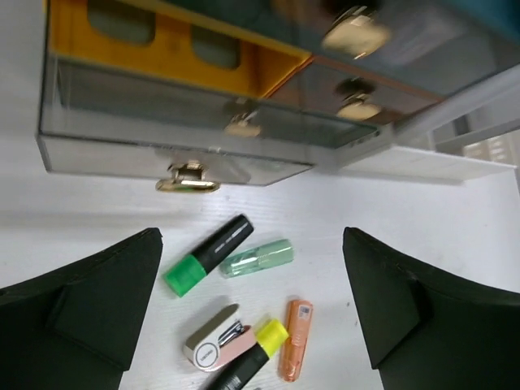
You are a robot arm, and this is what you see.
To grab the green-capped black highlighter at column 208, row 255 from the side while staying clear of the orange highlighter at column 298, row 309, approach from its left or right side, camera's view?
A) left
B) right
A
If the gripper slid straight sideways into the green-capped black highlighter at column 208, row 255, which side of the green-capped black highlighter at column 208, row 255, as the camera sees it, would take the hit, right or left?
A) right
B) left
A
